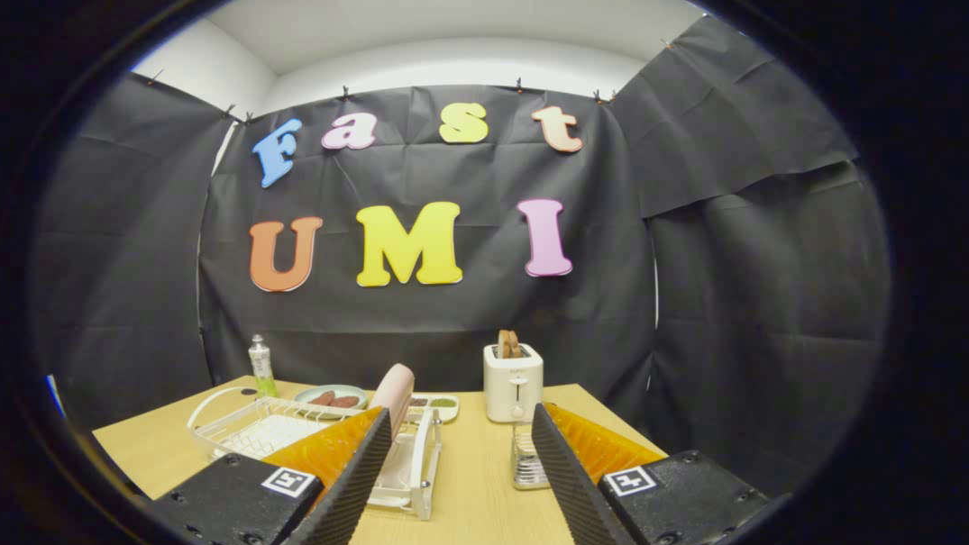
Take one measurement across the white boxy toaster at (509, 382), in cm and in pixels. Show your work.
Actual size ≈ 12.2 cm
Edge pixels: (484, 382), (543, 382)
Apparent size = 543 − 484 = 59 px
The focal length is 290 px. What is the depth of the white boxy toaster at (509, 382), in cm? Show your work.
Distance = focal length × actual size ÷ apparent size = 290 × 12.2 ÷ 59 = 60.0 cm
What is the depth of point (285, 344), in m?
0.857
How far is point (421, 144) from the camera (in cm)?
89.8
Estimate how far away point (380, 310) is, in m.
0.885
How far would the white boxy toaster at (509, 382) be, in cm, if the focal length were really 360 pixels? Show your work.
Distance = focal length × actual size ÷ apparent size = 360 × 12.2 ÷ 59 = 74.4 cm
